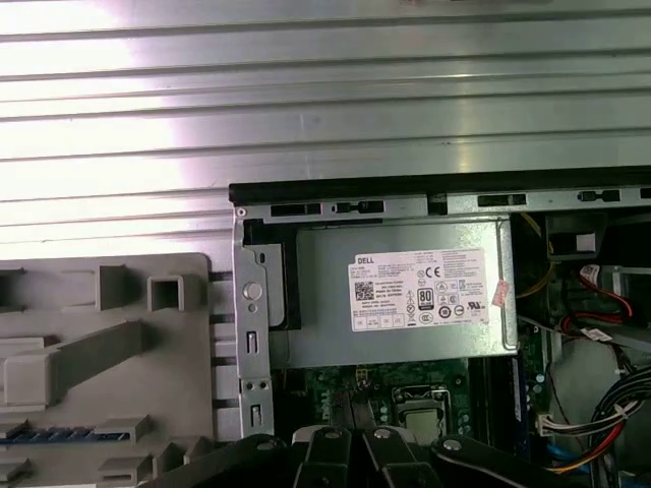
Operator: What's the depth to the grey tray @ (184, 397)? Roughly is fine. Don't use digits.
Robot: fourteen inches
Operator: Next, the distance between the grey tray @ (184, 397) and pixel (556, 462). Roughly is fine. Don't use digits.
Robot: thirteen inches
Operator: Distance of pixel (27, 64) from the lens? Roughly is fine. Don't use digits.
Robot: fifteen inches
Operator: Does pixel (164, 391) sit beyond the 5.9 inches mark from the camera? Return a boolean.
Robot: true
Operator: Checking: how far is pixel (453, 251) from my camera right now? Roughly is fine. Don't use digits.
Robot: nine inches
